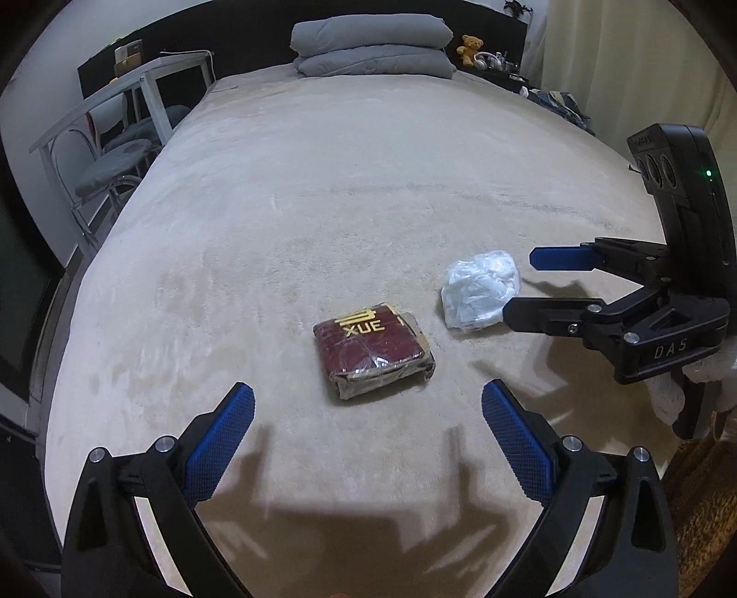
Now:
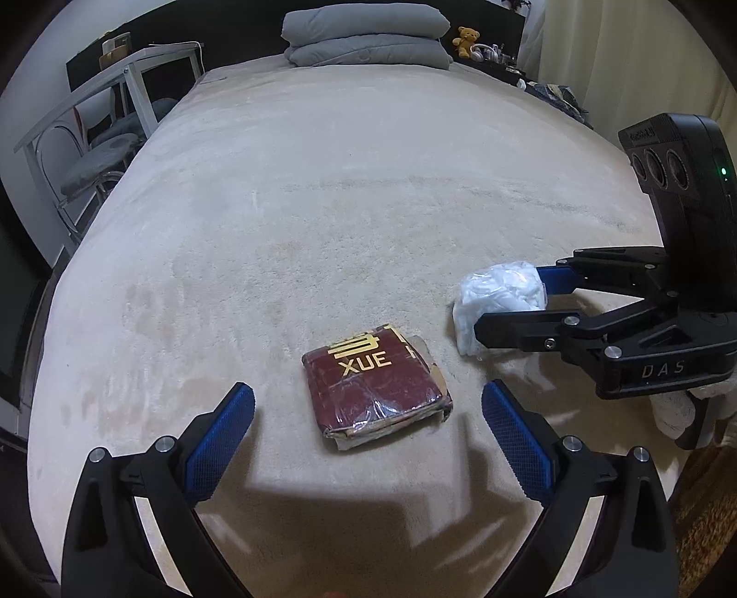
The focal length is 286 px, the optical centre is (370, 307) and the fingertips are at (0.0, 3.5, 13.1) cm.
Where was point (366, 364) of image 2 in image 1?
[365, 329]
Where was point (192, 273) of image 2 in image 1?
[220, 262]
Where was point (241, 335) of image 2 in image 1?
[262, 312]
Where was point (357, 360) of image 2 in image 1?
[357, 326]
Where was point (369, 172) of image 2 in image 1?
[374, 179]
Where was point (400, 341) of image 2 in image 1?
[393, 313]
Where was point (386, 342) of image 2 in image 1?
[381, 314]
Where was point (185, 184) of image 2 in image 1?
[208, 188]
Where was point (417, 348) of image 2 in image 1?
[406, 320]
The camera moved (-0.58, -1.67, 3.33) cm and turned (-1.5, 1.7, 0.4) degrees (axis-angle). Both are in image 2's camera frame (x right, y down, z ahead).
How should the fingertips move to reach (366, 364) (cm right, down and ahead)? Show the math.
Same point in image 1: (365, 329)
Lens distortion: small
With the camera's turn undone = (365, 329) rotated by (1.5, -1.7, -0.4) degrees = (357, 322)
Shift in y = 322 - 364 = -42 px
Pixels from centre = 322 - 307 = 15 px
Depth = (focal length * move down - pixels from centre * move ahead) / shift = (286 * (-1.67) - 15 * 3.33) / (-42) = (-477.62 - 49.95) / (-42) = -527.57 / (-42) = 12.6 cm
Right of the camera = (x - centre x) * depth / focal length = (366 - 370) * 12.6 / 286 = -0.2 cm
Down from the camera = (y - centre y) * depth / focal length = (364 - 307) * 12.6 / 286 = 2.5 cm
Offset = (right, down, depth) - fingertips = (-0.2, 2.5, 12.6) - (0.0, 3.5, 13.1) = (-0.2, -1.0, -0.5) cm
If I closed now, would that point be between the fingertips? yes
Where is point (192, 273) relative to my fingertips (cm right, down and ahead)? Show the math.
Same point in image 1: (220, 262)
Lens distortion: large, but it has little effect on this depth
With the camera's turn undone = (220, 262) rotated by (1.5, -1.7, -0.4) degrees = (208, 255)
Shift in y = 255 - 273 = -18 px
Pixels from centre = 255 - 307 = -52 px
Depth = (focal length * move down - pixels from centre * move ahead) / shift = (286 * (-1.67) - (-52) * 3.33) / (-18) = (-477.62 - (-173.16)) / (-18) = -304.46 / (-18) = 16.9 cm
Right of the camera: about -12.3 cm
Down from the camera: about -2.4 cm
Offset = (right, down, depth) - fingertips = (-12.3, -2.4, 16.9) - (0.0, 3.5, 13.1) = (-12.3, -5.9, 3.8) cm
If I closed now, would that point be between the fingertips? no
